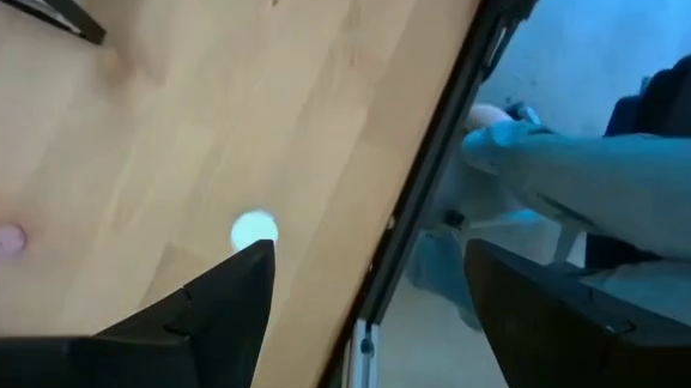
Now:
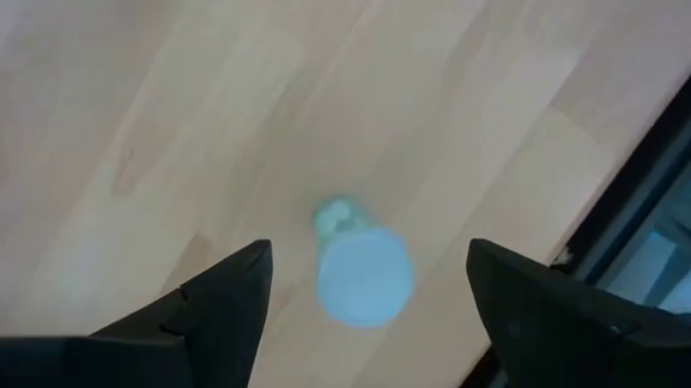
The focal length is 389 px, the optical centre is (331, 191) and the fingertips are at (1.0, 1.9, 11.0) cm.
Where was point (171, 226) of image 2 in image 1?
[151, 244]
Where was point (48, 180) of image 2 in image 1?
[74, 227]
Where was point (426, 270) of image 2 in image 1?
[306, 246]
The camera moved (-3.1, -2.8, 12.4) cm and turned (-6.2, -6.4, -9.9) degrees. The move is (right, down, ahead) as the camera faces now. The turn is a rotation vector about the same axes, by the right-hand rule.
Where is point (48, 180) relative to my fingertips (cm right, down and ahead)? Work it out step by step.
In image 1: (74, 227)
Lens distortion: small
Without the rotation = (74, 227) rotated by (6.2, 6.4, 9.9) degrees = (133, 146)
Parallax in x = 133 - 48 = 85 px
Pixels from centre = 133 - 331 = -198 px
Depth = (focal length * move right - pixels from centre * move ahead) / parallax = (389 * (-3.1) - (-198) * 12.4) / 85 = (-1205.9 - (-2455.2)) / 85 = 1249.3 / 85 = 14.7 cm
Right of the camera ~ -10.9 cm
Down from the camera ~ -0.4 cm
Offset = (right, down, depth) - fingertips = (-10.9, -0.4, 14.7) - (1.0, 1.9, 11.0) = (-11.9, -2.3, 3.7) cm
Between the fingers? no
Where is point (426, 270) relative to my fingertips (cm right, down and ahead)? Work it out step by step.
In image 1: (306, 246)
Lens distortion: small
Without the rotation = (306, 246) rotated by (6.2, 6.4, 9.9) degrees = (344, 202)
Parallax in x = 344 - 426 = -82 px
Pixels from centre = 344 - 331 = 13 px
Depth = (focal length * move right - pixels from centre * move ahead) / parallax = (389 * (-3.1) - 13 * 12.4) / (-82) = (-1205.9 - 161.2) / (-82) = -1367.1 / (-82) = 16.7 cm
Right of the camera = (x - centre x) * depth / focal length = (426 - 331) * 16.7 / 389 = 4.1 cm
Down from the camera = (y - centre y) * depth / focal length = (270 - 191) * 16.7 / 389 = 3.4 cm
Offset = (right, down, depth) - fingertips = (4.1, 3.4, 16.7) - (1.0, 1.9, 11.0) = (3.1, 1.5, 5.7) cm
Between the fingers? no
